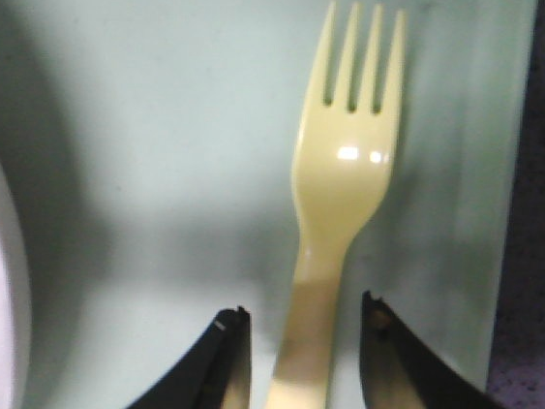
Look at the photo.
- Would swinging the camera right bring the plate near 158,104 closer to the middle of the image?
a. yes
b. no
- b
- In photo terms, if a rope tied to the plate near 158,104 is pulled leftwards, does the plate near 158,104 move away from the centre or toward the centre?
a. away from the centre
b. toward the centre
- a
